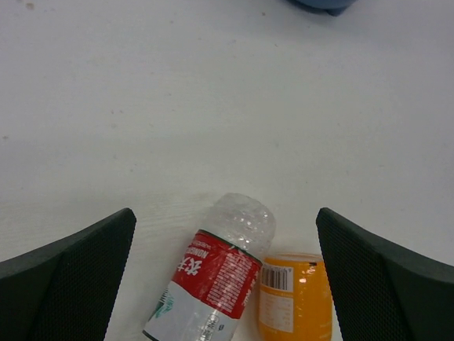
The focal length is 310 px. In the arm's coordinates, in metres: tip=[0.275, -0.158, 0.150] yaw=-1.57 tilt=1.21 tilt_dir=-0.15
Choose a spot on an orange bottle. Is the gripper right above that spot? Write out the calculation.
Orange bottle: at (296, 310)
Going straight down, the gripper lands at: (168, 255)
Gap right in the image ≈ 0.097 m
Gap up in the image ≈ -0.045 m
Image right, in the arm's axes = (cos(yaw), sin(yaw)) = (cos(-1.57), sin(-1.57)) = (0.001, -1.000)
Image up, in the arm's axes = (-sin(yaw), cos(yaw)) = (1.000, 0.001)
Move = gap right × image right + gap up × image up = 0.097 × (0.001, -1.000) + (-0.045) × (1.000, 0.001) = (-0.045, -0.097) m
New position = tip + move = (0.275, -0.158) + (-0.045, -0.097) = (0.230, -0.255) m
Length of the move = √((-0.045)² + (-0.097)²) = 0.107 m
Lined up (within 0.02 m)? 0.107 ≥ 0.02, so no
